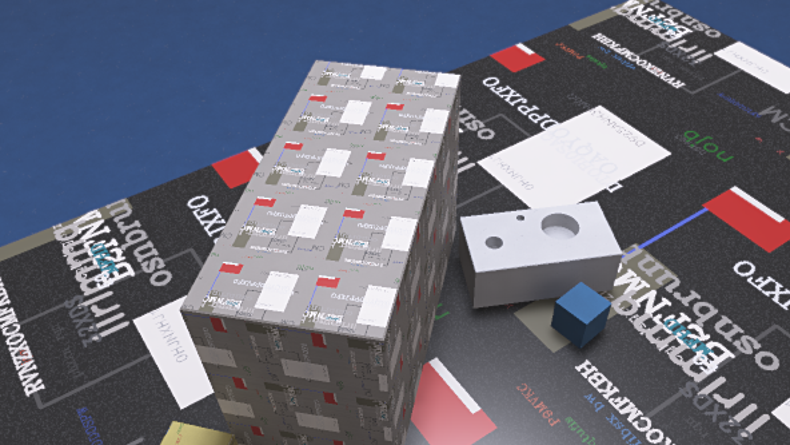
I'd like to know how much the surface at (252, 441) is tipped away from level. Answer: 90°.
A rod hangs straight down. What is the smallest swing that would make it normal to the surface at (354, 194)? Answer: 0°.
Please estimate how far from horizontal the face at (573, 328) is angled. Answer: 90°.
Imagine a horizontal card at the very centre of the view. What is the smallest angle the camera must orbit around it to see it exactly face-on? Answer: 47°.
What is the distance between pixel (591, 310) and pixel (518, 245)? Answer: 0.071 metres.
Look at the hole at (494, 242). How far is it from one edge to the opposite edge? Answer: 0.013 metres.
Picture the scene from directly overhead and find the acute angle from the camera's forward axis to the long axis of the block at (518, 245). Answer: 84°.
